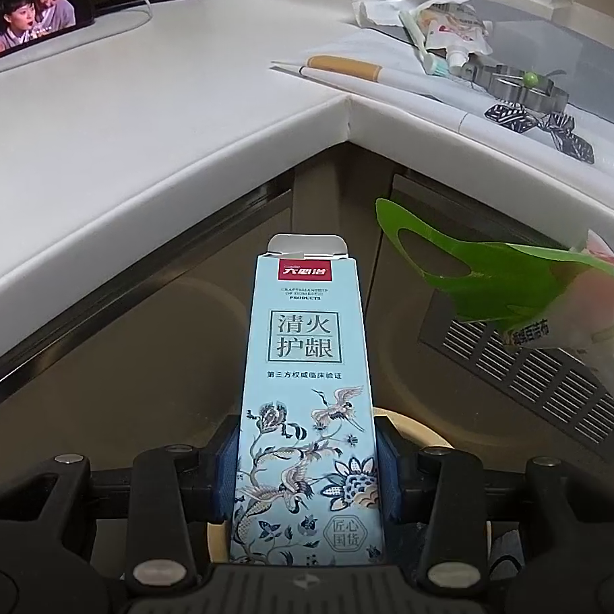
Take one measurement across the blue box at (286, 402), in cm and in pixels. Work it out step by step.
Physical size ≈ 3.4 cm
Opposite edges: (241, 407), (370, 395)
Size in pixels = sqrt((370 - 241)^2 + (407 - 395)^2) = 130 px
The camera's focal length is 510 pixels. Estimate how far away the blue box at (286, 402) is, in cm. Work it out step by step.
Distance = focal length * physical size / size in pixels = 510 * 3.4 / 130 = 13.3 cm
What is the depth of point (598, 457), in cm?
39.9
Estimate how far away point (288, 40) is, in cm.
44.6
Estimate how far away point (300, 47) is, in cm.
43.2
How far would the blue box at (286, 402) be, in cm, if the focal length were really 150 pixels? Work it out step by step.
Distance = focal length * physical size / size in pixels = 150 * 3.4 / 130 = 3.9 cm
